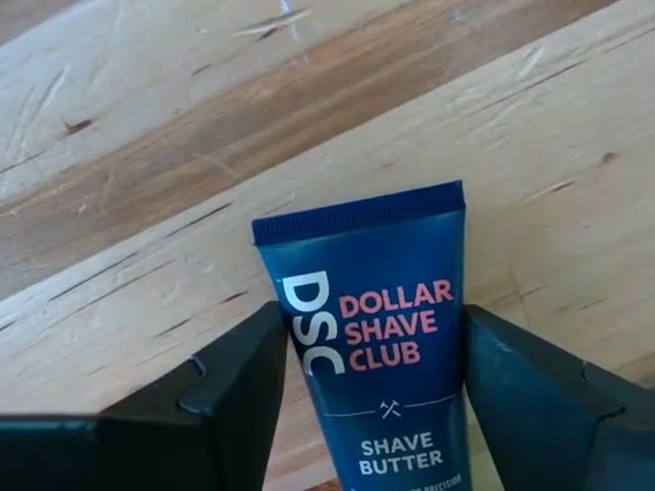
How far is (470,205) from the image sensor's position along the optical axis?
0.10 metres

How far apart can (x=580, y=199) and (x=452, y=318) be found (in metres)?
0.04

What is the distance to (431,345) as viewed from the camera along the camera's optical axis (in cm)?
9.2

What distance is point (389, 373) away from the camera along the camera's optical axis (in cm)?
9.3

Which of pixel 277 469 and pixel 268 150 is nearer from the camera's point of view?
pixel 268 150

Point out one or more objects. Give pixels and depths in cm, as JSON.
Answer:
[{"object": "wooden table", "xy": [96, 164], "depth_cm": 9.2}]

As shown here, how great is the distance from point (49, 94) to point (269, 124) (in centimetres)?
4.3

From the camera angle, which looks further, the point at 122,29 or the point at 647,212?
the point at 647,212

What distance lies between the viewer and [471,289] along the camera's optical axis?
0.361 feet

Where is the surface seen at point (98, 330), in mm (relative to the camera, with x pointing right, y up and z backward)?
(-55, -21, -106)

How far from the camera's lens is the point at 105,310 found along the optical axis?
10.4 centimetres

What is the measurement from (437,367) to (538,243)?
0.04 meters

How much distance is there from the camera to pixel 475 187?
0.329 ft

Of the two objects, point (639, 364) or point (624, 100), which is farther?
point (639, 364)

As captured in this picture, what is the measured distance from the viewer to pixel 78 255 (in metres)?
0.10

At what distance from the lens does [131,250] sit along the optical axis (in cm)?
9.9

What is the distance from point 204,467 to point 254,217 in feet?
0.18

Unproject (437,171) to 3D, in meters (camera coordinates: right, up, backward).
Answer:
(0.024, 0.016, -0.098)
